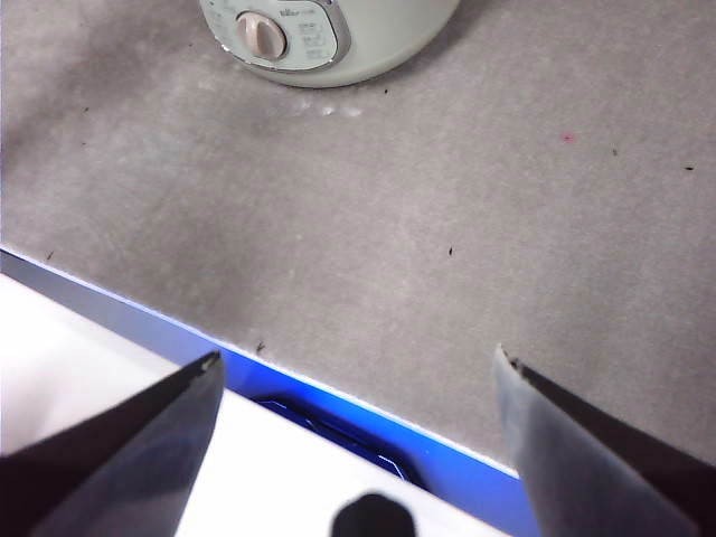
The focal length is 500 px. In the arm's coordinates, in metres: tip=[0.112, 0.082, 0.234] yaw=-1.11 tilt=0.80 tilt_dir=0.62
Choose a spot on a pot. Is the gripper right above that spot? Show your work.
Pot: at (380, 34)
Spot straight below the gripper: (417, 442)
Offset right in the image ≈ -0.014 m
Offset up in the image ≈ 0.294 m
Image right, in the arm's axes = (cos(yaw), sin(yaw)) = (cos(-1.11), sin(-1.11)) = (0.445, -0.896)
Image up, in the arm's axes = (-sin(yaw), cos(yaw)) = (0.896, 0.445)
Move = offset right × image right + offset up × image up = -0.014 × (0.445, -0.896) + 0.294 × (0.896, 0.445) = (0.257, 0.143) m
Target = tip + move = (0.112, 0.082) + (0.257, 0.143) = (0.369, 0.225) m
Distance to move = √(0.257² + 0.143²) = 0.294 m
Lined up (within 0.02 m)? 0.294 ≥ 0.02, so no
